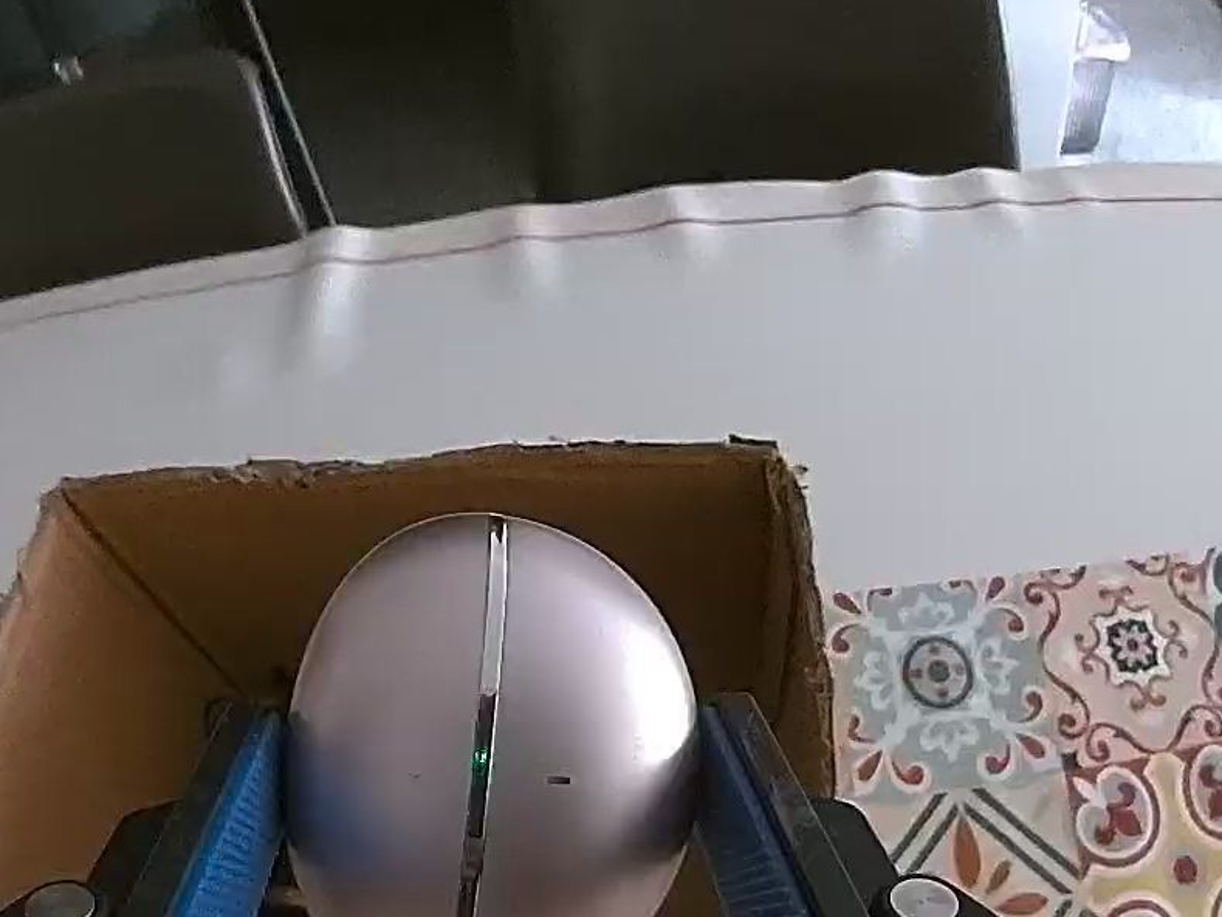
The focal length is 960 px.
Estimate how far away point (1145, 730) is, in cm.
30.6
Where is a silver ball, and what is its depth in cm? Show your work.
Position in the image: (491, 711)
Edge pixels: (287, 761), (694, 761)
Size in pixels = 694 - 287 = 407 px
Actual size ≈ 4.9 cm
Depth = focal length × actual size / size in pixels = 960 × 4.9 / 407 = 11.6 cm
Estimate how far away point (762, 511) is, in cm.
26.2
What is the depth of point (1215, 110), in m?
1.68
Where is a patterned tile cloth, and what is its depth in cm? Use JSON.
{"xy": [1077, 753], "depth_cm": 30.9}
